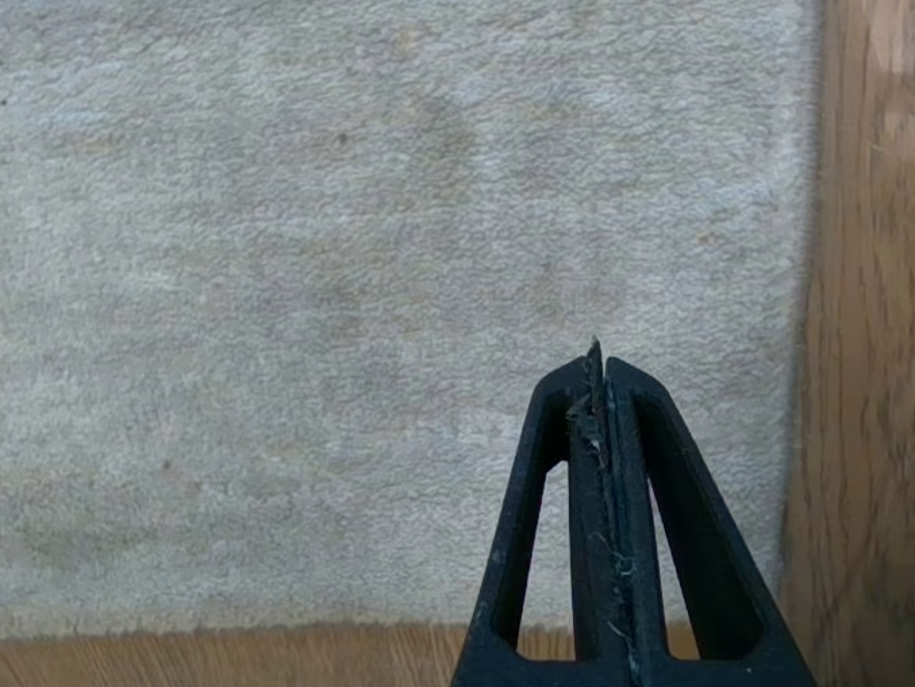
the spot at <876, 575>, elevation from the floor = 0 cm
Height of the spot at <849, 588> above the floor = 0 cm
